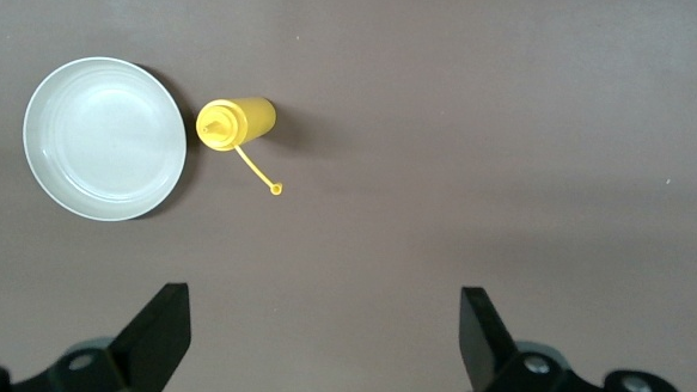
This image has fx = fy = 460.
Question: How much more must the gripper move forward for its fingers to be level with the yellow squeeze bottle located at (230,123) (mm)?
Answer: 258 millimeters

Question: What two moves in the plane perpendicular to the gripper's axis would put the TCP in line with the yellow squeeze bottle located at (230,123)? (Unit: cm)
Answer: 10.2 centimeters to the left / 3.5 centimeters up

